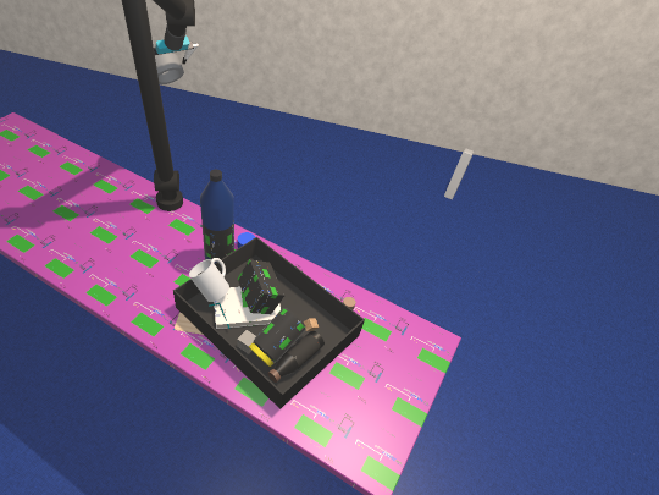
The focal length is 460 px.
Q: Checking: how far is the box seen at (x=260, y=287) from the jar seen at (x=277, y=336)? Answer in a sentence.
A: Measured point to point, the box seen at (x=260, y=287) and the jar seen at (x=277, y=336) are 14.4 centimeters apart.
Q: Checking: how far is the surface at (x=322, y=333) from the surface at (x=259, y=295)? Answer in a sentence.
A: Measured point to point, the surface at (x=322, y=333) and the surface at (x=259, y=295) are 20.4 centimeters apart.
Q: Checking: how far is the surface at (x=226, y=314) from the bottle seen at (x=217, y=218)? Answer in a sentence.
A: Measured point to point, the surface at (x=226, y=314) and the bottle seen at (x=217, y=218) are 25.5 centimeters apart.
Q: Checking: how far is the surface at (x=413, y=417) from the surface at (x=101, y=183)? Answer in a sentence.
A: Measured point to point, the surface at (x=413, y=417) and the surface at (x=101, y=183) are 122.4 centimeters apart.
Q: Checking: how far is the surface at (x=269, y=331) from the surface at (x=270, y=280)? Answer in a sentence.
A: Measured point to point, the surface at (x=269, y=331) and the surface at (x=270, y=280) are 16.0 centimeters apart.
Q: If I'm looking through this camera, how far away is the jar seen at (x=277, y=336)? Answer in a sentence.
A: Along the camera's viewing axis, the jar seen at (x=277, y=336) is 105.7 centimeters out.
